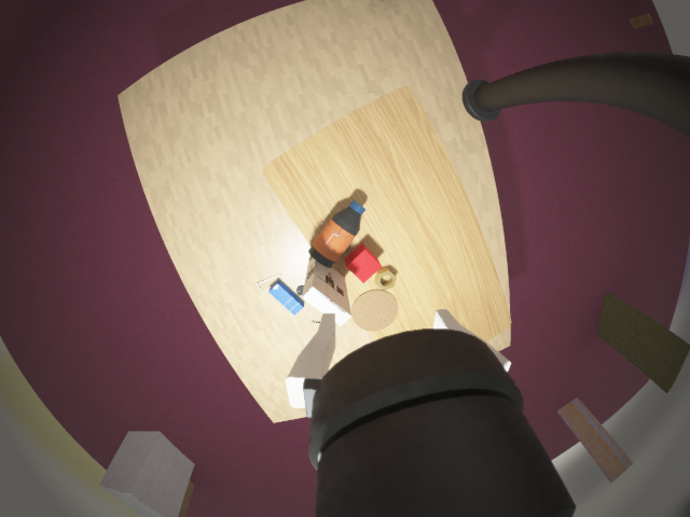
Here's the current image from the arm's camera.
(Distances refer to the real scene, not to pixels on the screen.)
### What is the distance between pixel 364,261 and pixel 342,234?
7 cm

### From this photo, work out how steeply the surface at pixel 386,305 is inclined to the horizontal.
0°

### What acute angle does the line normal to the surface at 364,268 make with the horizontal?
90°

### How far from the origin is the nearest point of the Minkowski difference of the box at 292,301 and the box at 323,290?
7 cm

